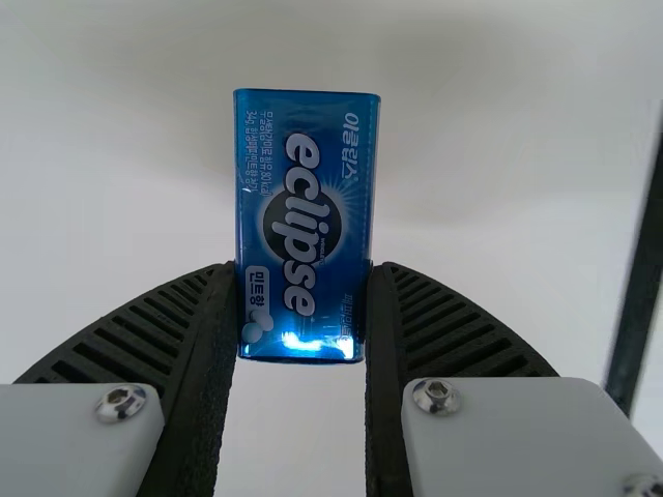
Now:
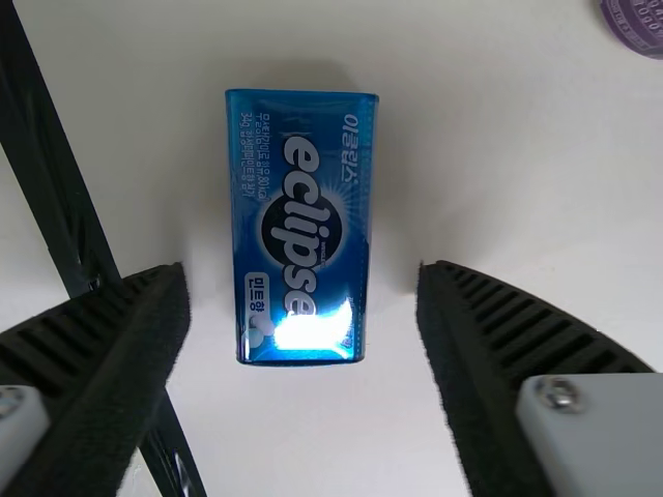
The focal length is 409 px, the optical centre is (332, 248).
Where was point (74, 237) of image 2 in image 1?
[621, 387]
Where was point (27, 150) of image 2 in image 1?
[627, 336]
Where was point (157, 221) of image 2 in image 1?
out of view
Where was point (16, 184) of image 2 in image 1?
[609, 351]
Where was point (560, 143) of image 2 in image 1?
out of view
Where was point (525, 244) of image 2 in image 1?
out of view
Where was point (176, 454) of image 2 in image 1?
out of view
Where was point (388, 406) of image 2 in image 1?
out of view
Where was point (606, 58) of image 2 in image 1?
out of view
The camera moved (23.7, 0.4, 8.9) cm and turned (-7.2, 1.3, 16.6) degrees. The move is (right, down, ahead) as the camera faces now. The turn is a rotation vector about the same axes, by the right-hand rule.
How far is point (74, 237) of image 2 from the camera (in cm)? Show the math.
Same point in image 1: (621, 387)
Lens distortion: small
With the camera's turn undone = (621, 387) rotated by (7.2, -1.3, -16.6) degrees = (621, 248)
Parallax in x = 621 − 74 = 547 px
Pixels from centre = 621 − 332 = 289 px
Depth = (focal length × move right − pixels from centre × move ahead) ÷ parallax = (409 × 23.7 − 289 × 8.9) ÷ 547 = (9693.3 − 2572.1) ÷ 547 = 7121.2 ÷ 547 = 13.0 cm
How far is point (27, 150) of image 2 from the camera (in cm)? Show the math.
Same point in image 1: (627, 336)
Lens distortion: small
With the camera's turn undone = (627, 336) rotated by (7.2, -1.3, -16.6) degrees = (617, 199)
Parallax in x = 617 − 27 = 590 px
Pixels from centre = 617 − 332 = 285 px
Depth = (focal length × move right − pixels from centre × move ahead) ÷ parallax = (409 × 23.7 − 285 × 8.9) ÷ 590 = (9693.3 − 2536.5) ÷ 590 = 7156.8 ÷ 590 = 12.1 cm
